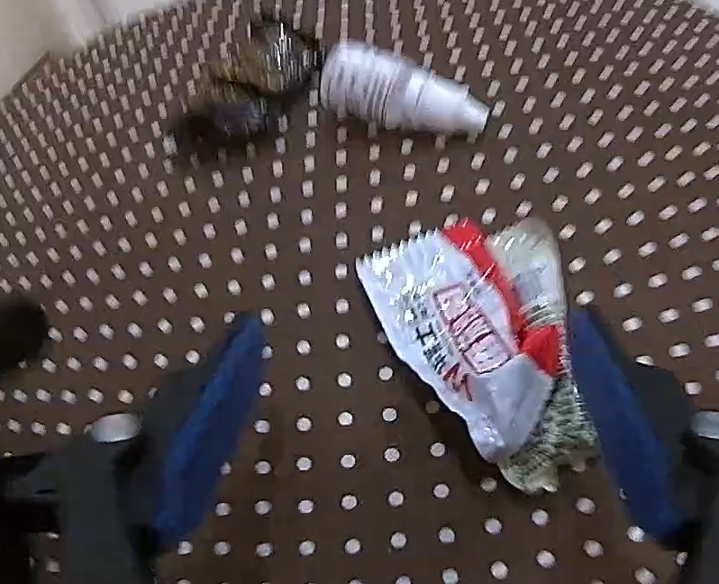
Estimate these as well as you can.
**Question:** From where this photo was taken, how far away is the shiny dark wrapper near (252,88)?
**Answer:** I'd estimate 21.2 centimeters.

**Question:** how far away is the surface at (310,185) from the camera in this shot
**Answer:** 19.6 centimeters from the camera.

**Question:** Calculate the distance from the shiny dark wrapper near (252,88) to the surface at (185,10).
**Answer:** Around 11.0 centimeters, point to point.

**Question:** From the camera, how far is the surface at (132,37)?
**Answer:** Somewhere near 27.2 centimeters.

**Question:** How far does the surface at (109,271) lie from the point of view of this shot?
**Answer:** Around 19.4 centimeters.

